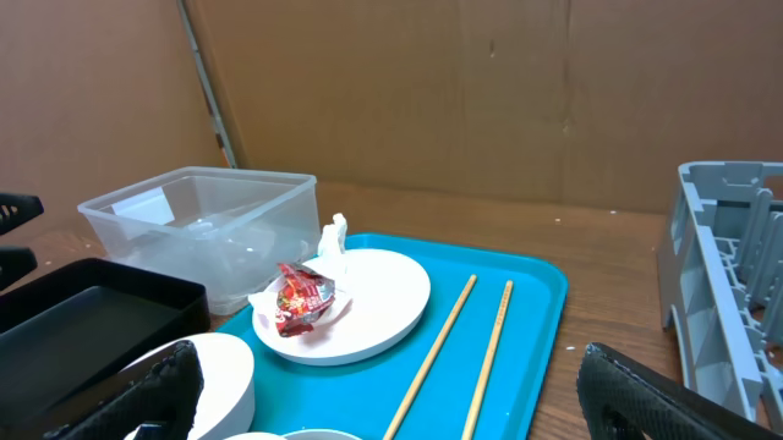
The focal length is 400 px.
### What lateral offset do the fingertips have to make up to be aligned with the red wrapper at (306, 297)?
A. 7.9 cm left
B. 7.9 cm right
A

### Project the fingertip-to-red wrapper at (306, 297) vector onto the approach axis: how long is it?
A. 23.9 cm
B. 52.0 cm
A

